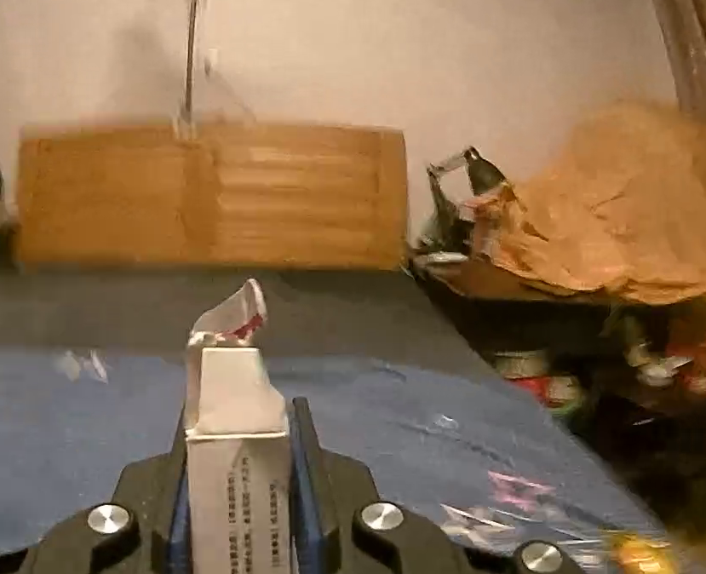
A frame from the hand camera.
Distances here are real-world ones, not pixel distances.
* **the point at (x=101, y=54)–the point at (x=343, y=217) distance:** 1.2 m
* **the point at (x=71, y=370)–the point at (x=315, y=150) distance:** 1.3 m
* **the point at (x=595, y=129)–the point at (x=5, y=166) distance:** 2.4 m
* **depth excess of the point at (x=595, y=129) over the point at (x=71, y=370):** 1.0 m
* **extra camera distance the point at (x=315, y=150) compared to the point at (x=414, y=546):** 1.9 m
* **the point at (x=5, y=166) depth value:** 1.8 m
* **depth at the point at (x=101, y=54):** 1.7 m
